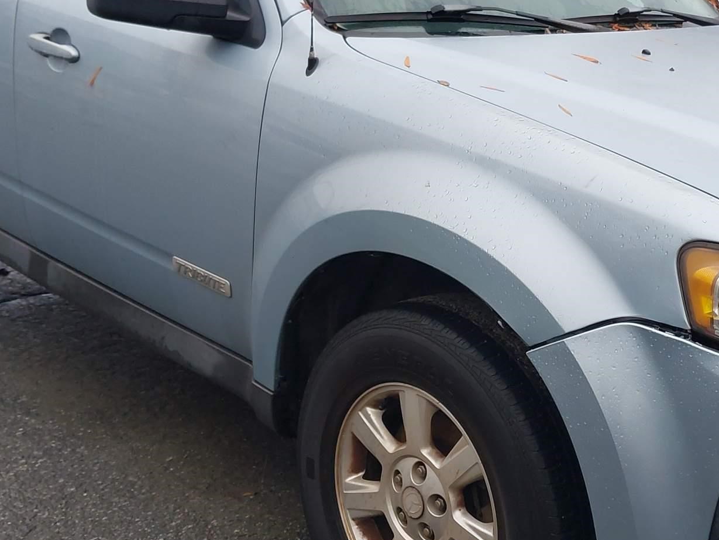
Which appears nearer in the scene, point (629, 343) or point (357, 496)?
point (629, 343)

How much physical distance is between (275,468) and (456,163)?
148 centimetres

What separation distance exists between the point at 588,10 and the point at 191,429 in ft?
5.67

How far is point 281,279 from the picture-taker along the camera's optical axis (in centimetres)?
258

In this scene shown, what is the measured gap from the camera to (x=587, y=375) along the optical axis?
1954 mm

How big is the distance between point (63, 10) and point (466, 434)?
1.78 m

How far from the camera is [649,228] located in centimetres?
192

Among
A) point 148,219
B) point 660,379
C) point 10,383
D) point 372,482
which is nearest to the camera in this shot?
point 660,379

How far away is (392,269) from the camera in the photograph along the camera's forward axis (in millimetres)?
2511

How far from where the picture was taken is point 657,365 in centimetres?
189

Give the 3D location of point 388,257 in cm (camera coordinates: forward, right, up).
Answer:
(245, 6, 3)

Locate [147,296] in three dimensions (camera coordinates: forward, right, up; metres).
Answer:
(3.13, -0.54, -0.06)

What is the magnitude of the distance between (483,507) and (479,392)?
0.94ft

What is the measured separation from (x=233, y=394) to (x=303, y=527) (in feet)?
1.89

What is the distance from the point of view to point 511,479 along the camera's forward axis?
2.09 m

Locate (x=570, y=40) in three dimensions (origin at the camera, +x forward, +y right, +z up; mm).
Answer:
(2699, 494, 539)

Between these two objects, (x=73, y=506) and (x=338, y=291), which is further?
(x=73, y=506)

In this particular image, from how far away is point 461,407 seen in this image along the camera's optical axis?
7.17ft

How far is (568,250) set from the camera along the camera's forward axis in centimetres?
201

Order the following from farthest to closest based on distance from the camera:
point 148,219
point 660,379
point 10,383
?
1. point 10,383
2. point 148,219
3. point 660,379

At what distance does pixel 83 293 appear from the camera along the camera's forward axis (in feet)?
11.2

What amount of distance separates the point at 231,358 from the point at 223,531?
50 centimetres

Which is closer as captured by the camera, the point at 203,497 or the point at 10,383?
the point at 203,497
